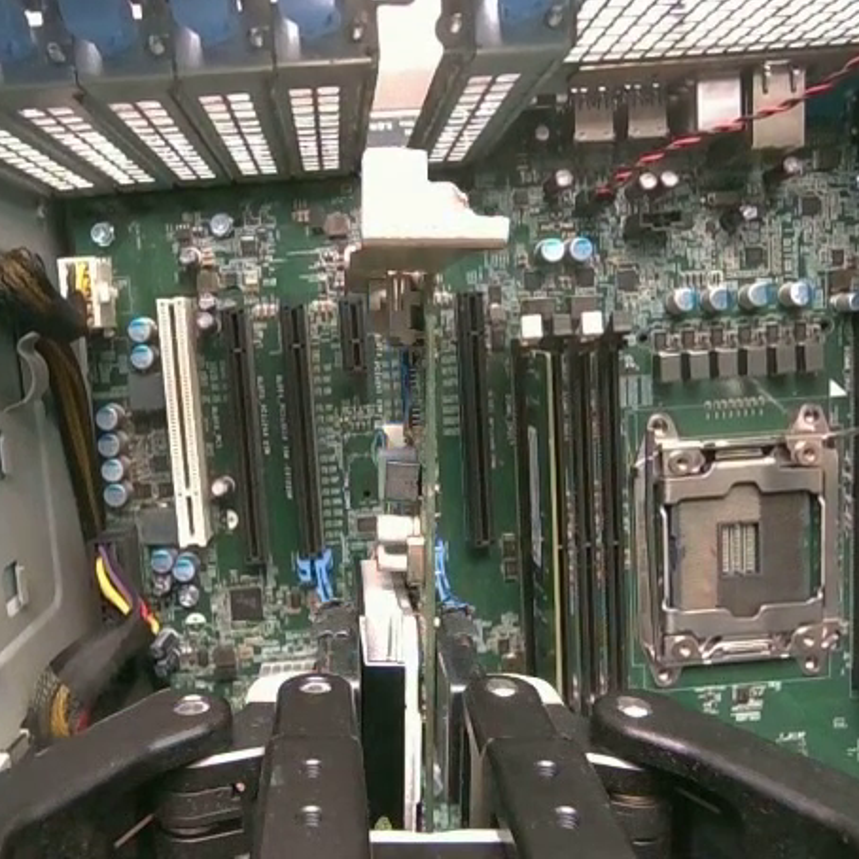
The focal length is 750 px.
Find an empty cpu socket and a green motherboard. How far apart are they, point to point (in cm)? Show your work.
Empty cpu socket: pixel (740, 547), depth: about 27.1 cm
Green motherboard: pixel (502, 517), depth: about 27.1 cm
Gap in the image plane: about 8.9 cm
Depth gap = 27.1 - 27.1 = 0.0 cm
Distance = sqrt(gap in the image plane^2 + depth gap^2) = sqrt(8.9^2 + 0.0^2) = 8.9 cm
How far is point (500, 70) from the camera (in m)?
0.163
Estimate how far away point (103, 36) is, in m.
0.142
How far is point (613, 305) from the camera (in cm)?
26.4
